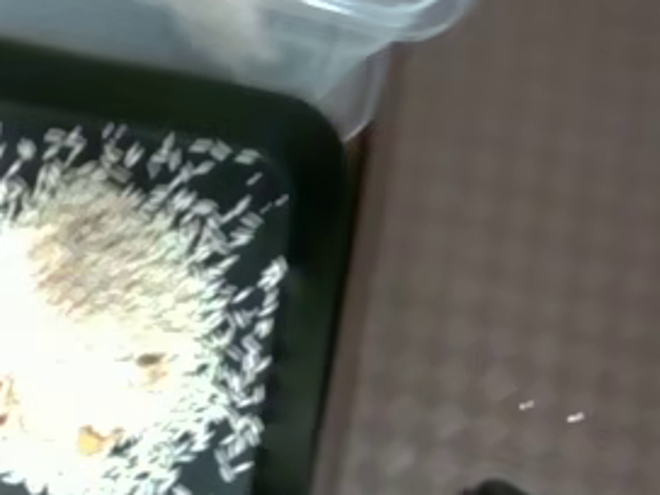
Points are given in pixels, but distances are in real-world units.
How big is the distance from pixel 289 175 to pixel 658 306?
0.162 metres

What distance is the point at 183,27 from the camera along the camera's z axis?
10.03 inches

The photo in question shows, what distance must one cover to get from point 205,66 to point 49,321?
0.109 m

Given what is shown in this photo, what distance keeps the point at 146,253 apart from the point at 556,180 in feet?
0.573

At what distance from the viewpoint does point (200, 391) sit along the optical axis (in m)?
0.294

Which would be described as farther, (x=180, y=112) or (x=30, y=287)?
(x=180, y=112)

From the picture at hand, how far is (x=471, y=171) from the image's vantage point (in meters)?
0.344

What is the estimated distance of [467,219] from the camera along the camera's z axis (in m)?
0.340

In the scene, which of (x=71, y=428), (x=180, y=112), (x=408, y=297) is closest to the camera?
(x=71, y=428)

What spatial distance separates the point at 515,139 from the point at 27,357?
218 millimetres

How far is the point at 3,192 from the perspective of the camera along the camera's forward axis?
0.283 m

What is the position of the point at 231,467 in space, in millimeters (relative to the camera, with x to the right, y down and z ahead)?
(-37, 82, 295)

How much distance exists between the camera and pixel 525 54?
36.1 centimetres

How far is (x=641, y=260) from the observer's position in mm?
359

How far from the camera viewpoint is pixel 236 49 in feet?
0.877

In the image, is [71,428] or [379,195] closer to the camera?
[71,428]

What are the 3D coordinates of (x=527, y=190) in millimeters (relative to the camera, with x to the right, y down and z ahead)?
(79, -24, 350)

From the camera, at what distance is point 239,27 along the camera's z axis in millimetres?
248

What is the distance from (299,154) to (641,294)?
0.155 m

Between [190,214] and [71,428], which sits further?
[190,214]

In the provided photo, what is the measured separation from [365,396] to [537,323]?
0.256 ft

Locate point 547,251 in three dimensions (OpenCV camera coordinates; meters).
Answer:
(0.086, 0.002, 0.347)

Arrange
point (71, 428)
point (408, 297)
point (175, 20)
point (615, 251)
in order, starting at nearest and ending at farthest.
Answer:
point (175, 20), point (71, 428), point (408, 297), point (615, 251)
